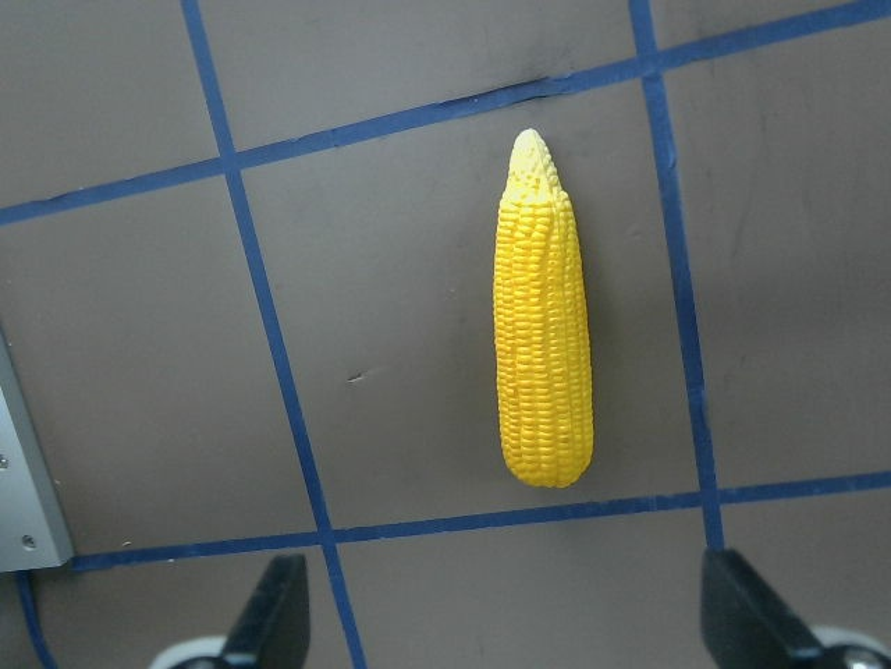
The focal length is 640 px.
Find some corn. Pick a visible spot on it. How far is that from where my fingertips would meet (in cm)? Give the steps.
Where the fingertips would meet: pixel (499, 568), depth ≈ 16.0 cm
Corn: pixel (543, 347), depth ≈ 32.1 cm
Ahead = object depth - fingertip depth = 32.1 - 16.0 = 16.1 cm
Right of the fingertips ≈ 3.4 cm
Down from the fingertips ≈ -5.1 cm
Distance = √(ahead² + right² + down²) = √(16.1² + 3.4² + (-5.1)²) = 17.2 cm
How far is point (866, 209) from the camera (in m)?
0.325
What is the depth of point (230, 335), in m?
0.398
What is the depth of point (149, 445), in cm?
42.5
